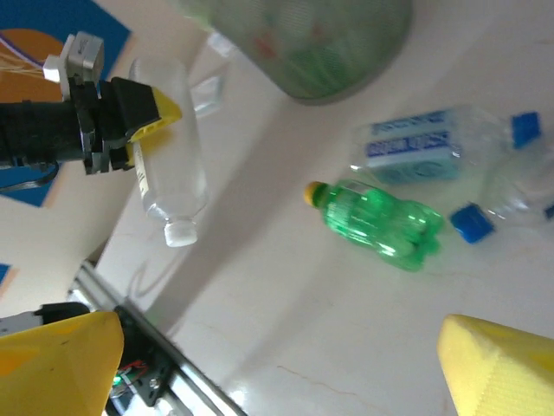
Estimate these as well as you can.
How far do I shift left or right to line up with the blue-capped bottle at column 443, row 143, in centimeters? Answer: 14.5 centimetres to the right
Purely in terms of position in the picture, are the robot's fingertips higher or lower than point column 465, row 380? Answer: higher
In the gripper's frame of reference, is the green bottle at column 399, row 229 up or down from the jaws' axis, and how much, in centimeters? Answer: 7.6 centimetres down
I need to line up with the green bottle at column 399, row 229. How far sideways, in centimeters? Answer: 10.4 centimetres to the right
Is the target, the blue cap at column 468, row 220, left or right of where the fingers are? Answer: right
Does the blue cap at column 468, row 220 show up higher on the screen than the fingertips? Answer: yes
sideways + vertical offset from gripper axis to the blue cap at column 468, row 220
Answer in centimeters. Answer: 15.6 centimetres to the right and 6.2 centimetres down
